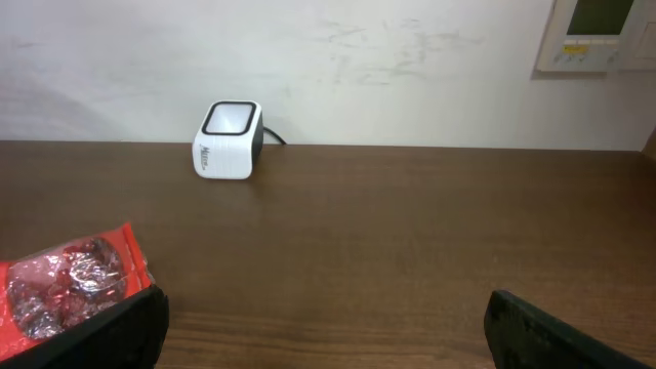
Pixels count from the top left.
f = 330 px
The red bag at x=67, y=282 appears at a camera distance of twenty-six centimetres.
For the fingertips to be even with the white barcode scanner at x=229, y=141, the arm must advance forty centimetres.
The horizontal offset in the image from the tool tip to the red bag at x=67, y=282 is twenty-one centimetres to the left.
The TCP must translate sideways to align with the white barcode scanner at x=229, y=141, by fourteen centimetres to the left.
